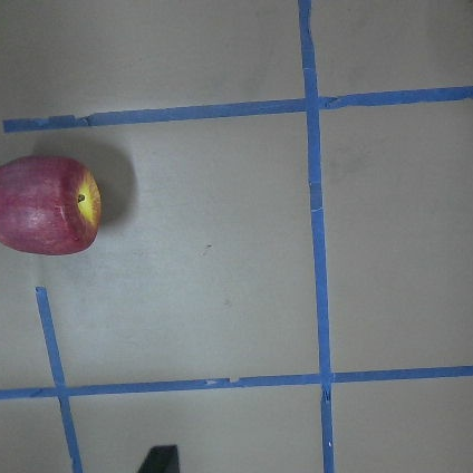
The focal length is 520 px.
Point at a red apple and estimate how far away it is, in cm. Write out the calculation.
Pixel: (41, 200)
Endpoints: (41, 156), (41, 253)
Apparent size = 253 - 156 = 97 px
Real size ~ 7.1 cm
Depth = focal length * real size / apparent size = 520 * 7.1 / 97 = 38.1 cm
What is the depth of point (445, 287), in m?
0.446
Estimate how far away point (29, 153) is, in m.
0.422
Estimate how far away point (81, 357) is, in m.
0.470
